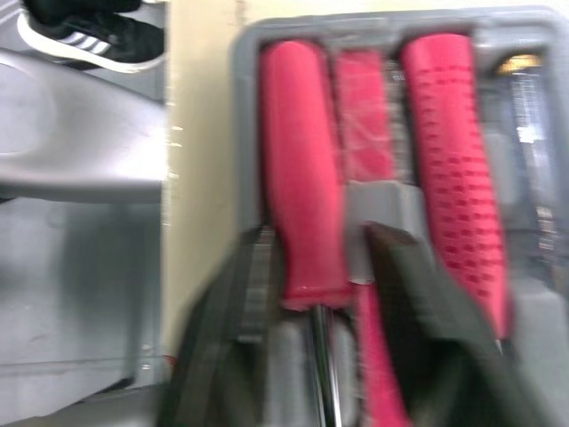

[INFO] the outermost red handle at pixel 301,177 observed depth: 4 in
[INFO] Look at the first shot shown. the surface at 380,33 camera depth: 4 in
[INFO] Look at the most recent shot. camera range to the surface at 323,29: 4 in
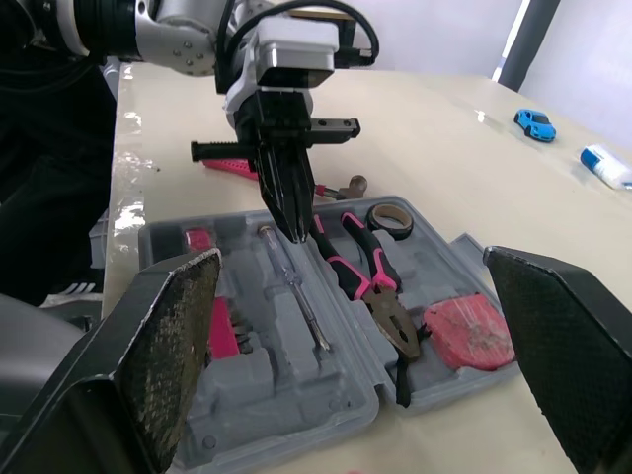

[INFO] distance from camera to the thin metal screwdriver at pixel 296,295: 11 in
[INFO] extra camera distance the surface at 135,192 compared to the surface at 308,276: 3 in
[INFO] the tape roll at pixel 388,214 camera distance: 14 in
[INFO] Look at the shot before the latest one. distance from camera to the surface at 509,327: 4 in
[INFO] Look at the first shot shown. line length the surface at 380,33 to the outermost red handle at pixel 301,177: 2 in
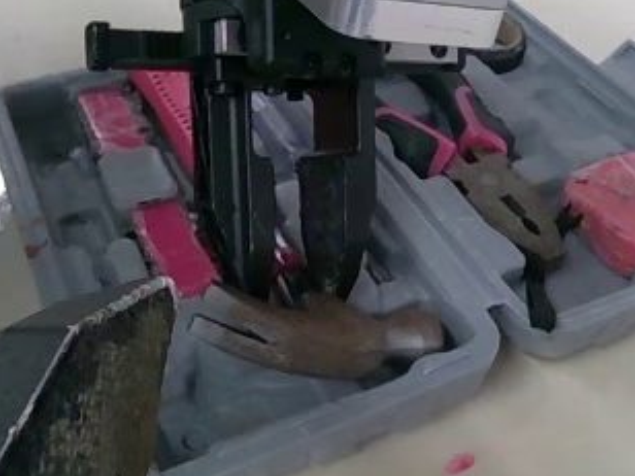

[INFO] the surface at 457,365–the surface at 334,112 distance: 3 in
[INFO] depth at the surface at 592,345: 10 in
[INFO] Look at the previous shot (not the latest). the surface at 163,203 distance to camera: 14 in
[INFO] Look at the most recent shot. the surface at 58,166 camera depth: 12 in
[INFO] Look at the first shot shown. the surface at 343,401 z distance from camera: 4 in
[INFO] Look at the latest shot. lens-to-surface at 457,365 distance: 9 in
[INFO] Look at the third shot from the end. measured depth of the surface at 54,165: 9 in
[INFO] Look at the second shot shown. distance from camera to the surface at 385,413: 9 in
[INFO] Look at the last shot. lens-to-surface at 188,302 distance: 10 in
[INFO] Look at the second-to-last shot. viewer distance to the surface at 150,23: 11 in
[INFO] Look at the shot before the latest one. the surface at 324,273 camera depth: 11 in
